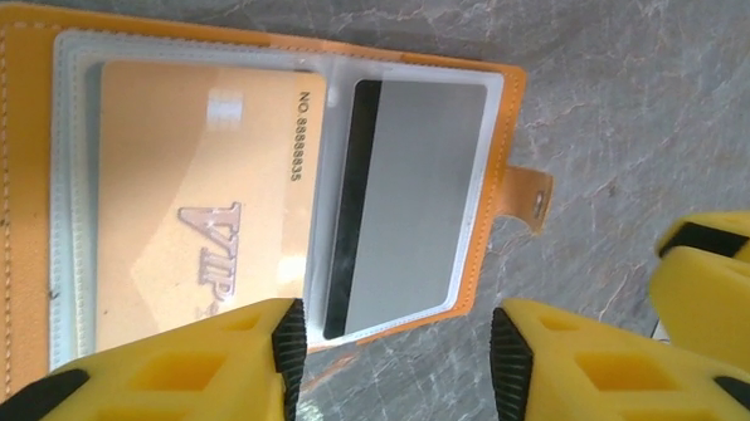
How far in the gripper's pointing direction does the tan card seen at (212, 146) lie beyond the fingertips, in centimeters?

Looks like 3.9 cm.

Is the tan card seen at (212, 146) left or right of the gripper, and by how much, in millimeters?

Best guess: 46 mm to the left.

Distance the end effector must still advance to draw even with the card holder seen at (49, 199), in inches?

Around 0.8 in to go.

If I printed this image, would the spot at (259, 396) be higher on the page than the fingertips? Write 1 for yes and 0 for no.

0.

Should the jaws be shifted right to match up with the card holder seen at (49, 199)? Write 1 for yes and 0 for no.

0

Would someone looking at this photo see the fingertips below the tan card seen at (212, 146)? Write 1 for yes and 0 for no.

1.

